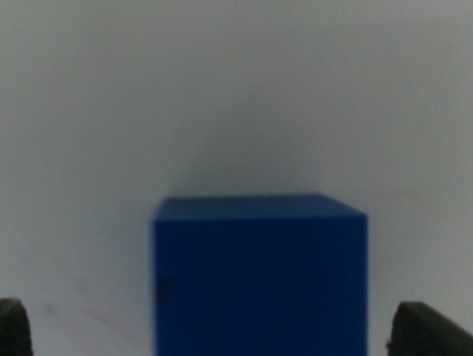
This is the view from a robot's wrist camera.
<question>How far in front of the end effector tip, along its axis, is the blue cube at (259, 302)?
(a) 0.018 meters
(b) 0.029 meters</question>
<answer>a</answer>
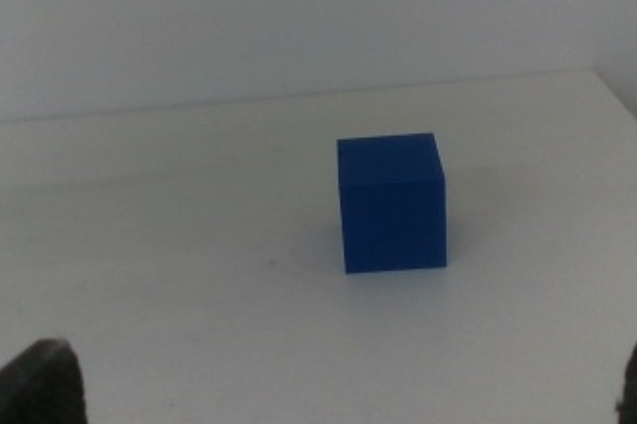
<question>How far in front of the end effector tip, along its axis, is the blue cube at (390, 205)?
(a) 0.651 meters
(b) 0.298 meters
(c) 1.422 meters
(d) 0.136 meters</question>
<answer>b</answer>
